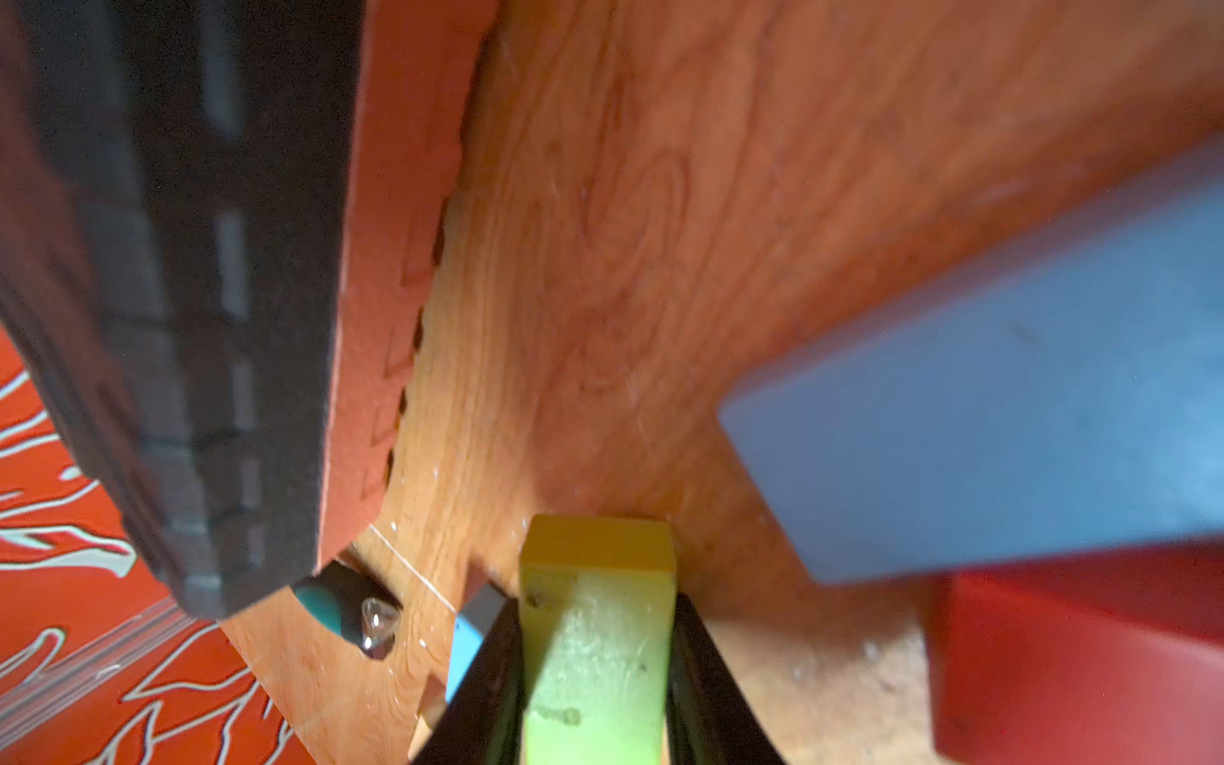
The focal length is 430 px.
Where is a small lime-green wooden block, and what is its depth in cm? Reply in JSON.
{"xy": [597, 567], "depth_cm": 7.8}
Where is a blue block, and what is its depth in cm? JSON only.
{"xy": [1001, 421], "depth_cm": 4.5}
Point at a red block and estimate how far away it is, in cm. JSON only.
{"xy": [1077, 649], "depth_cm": 4.7}
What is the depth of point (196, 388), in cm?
6.8
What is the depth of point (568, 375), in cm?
9.5
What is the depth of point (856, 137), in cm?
5.4
